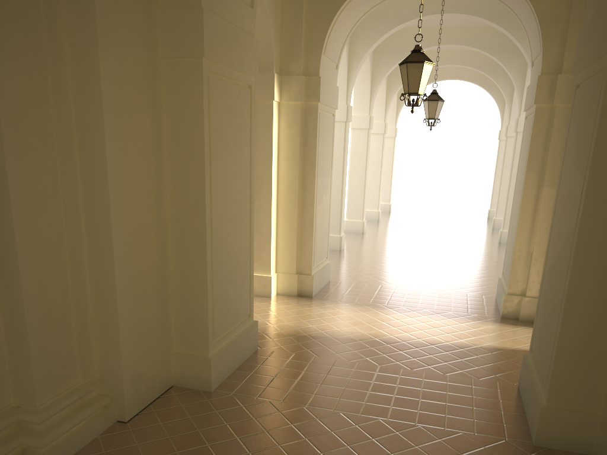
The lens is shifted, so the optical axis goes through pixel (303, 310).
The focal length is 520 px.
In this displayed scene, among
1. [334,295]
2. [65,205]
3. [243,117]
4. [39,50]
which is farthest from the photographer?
[334,295]

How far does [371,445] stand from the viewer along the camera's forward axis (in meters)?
5.05

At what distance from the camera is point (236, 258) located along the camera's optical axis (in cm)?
644

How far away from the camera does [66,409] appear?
488cm

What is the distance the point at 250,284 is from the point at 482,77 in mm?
20834

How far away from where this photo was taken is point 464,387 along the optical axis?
6404 mm

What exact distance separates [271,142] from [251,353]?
163 inches

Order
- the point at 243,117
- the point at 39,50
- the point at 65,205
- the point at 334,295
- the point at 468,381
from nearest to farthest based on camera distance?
the point at 39,50, the point at 65,205, the point at 243,117, the point at 468,381, the point at 334,295

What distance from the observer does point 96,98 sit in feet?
14.5

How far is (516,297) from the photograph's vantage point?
360 inches

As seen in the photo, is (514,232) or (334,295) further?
(334,295)

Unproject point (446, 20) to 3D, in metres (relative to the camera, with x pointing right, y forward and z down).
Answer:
(4.22, 15.36, -8.58)

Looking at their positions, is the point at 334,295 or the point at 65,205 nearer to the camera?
the point at 65,205

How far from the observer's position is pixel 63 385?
4.85m

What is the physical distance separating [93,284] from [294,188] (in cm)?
544

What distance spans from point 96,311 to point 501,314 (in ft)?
22.9

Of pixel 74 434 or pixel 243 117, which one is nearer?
pixel 74 434

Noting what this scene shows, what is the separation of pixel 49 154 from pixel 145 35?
60.2 inches

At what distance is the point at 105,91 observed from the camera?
4449 mm

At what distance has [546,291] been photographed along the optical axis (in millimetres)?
5705

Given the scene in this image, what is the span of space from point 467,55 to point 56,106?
62.9 ft

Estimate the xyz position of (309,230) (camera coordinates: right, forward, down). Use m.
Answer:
(0.12, 9.91, -1.52)

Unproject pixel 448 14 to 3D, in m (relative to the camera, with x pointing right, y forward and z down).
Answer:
(3.61, 12.93, -7.37)
